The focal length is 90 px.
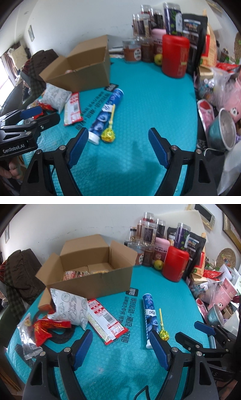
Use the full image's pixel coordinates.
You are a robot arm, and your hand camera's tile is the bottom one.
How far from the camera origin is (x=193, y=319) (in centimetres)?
22.6

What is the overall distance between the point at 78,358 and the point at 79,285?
0.172 meters

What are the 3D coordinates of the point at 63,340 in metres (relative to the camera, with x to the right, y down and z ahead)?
(-0.127, 0.078, 0.171)

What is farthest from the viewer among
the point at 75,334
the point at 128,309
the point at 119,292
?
the point at 119,292

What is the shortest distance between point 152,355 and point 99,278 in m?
0.208

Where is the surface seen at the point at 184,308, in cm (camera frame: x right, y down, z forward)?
(21.2, 0.8, 25.4)

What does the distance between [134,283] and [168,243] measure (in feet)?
0.998

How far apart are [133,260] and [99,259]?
0.233 metres

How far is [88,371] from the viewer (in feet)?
0.447

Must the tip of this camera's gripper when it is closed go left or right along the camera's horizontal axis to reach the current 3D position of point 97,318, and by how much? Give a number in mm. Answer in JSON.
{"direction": "left", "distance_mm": 52}

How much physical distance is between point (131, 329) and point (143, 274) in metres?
0.256

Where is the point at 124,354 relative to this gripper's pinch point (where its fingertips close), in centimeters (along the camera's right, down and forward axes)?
(1.0, 6.3, 3.6)

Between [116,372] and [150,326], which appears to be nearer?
[116,372]

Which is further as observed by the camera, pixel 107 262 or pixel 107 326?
pixel 107 262

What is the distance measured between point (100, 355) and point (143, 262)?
43.2cm

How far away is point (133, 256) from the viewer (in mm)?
225

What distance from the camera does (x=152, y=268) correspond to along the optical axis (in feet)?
1.396

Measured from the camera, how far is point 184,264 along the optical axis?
11.14 inches

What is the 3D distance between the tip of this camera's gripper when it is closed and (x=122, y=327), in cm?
6.8

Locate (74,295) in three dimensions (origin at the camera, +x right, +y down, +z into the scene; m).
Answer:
(-0.106, -0.025, 0.193)

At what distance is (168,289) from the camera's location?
0.316m

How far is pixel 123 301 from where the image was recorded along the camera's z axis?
0.260 metres

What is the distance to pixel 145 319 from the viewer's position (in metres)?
0.207

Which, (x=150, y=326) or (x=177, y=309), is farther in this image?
(x=177, y=309)

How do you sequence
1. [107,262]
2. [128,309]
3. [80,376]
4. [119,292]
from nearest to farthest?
[80,376] < [128,309] < [119,292] < [107,262]

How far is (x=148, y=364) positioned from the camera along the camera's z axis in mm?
153

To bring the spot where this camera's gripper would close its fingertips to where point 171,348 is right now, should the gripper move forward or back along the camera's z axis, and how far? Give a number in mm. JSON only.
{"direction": "back", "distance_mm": 61}
